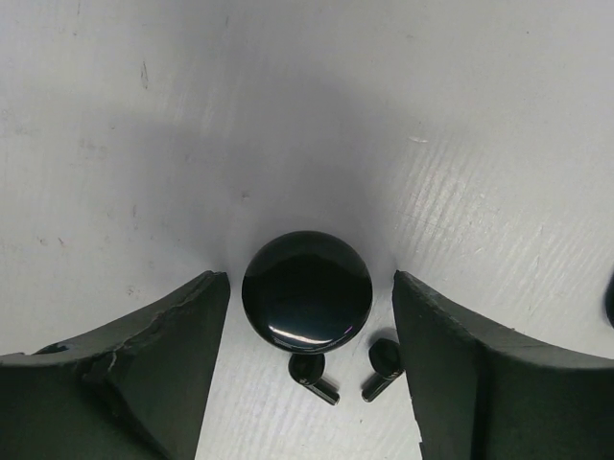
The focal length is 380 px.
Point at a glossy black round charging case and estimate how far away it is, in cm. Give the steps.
Location: (307, 292)
Opposite edges: (242, 293), (372, 293)
Span in pixels = 372 - 242 = 130 px
Physical span ≈ 4.8 cm
Distance = focal length · physical span / span in pixels = 380 · 4.8 / 130 = 14.0 cm
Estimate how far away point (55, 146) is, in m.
0.137
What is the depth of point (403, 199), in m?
0.142
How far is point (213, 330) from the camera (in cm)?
13.1
